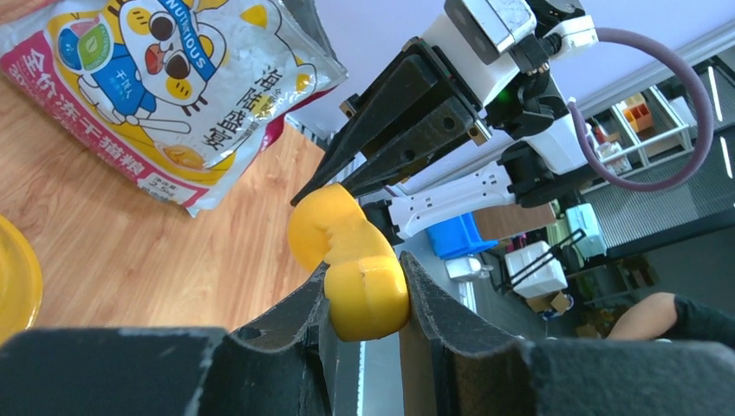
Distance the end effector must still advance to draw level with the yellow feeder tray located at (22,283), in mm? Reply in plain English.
The approach depth from the fingertips to the yellow feeder tray located at (22,283) is about 78 mm.

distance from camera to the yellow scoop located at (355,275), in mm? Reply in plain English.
The image puts the yellow scoop located at (355,275) at a depth of 111 mm.

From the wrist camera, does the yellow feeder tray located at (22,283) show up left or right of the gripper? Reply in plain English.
In the photo, the yellow feeder tray located at (22,283) is found to the left of the gripper.

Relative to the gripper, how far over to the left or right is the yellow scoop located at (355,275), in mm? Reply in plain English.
The horizontal offset in the image from the tool tip to the yellow scoop located at (355,275) is 4 mm left.

